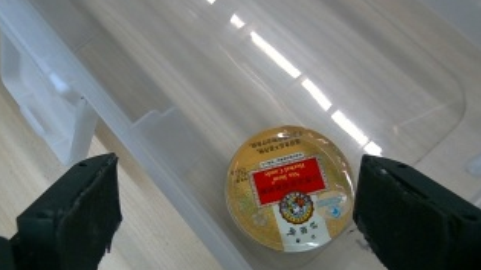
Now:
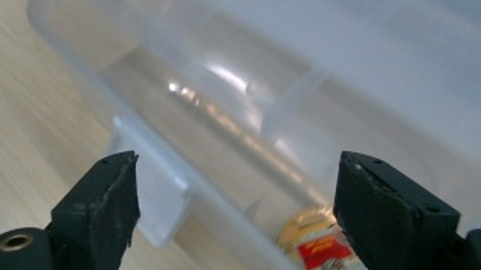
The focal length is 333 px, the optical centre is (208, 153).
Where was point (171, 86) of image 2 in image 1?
out of view
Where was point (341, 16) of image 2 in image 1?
out of view
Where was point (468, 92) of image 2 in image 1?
out of view
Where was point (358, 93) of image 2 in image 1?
out of view
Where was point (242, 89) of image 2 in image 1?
out of view
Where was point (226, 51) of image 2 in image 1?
out of view
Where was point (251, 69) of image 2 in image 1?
out of view
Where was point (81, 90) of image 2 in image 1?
out of view
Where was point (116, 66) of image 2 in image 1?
out of view
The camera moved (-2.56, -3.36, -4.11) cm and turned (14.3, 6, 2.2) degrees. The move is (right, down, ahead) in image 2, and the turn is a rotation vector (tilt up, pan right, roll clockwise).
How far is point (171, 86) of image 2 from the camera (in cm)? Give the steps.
Same point in image 1: out of view, so can't triangulate
Estimated depth ≈ 32.7 cm
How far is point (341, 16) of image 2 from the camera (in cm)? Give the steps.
Same point in image 1: out of view, so can't triangulate
Estimated depth ≈ 37.6 cm
